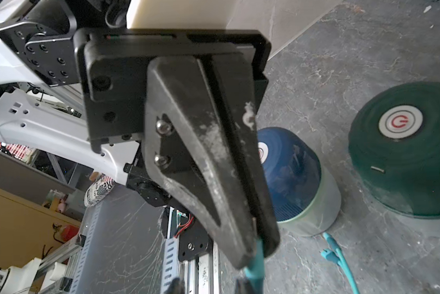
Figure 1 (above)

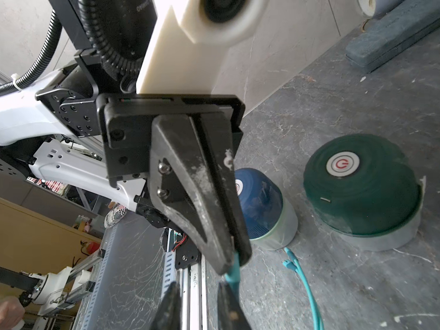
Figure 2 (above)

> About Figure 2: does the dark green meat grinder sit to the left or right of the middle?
Right
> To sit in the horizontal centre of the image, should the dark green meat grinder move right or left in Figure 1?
Left
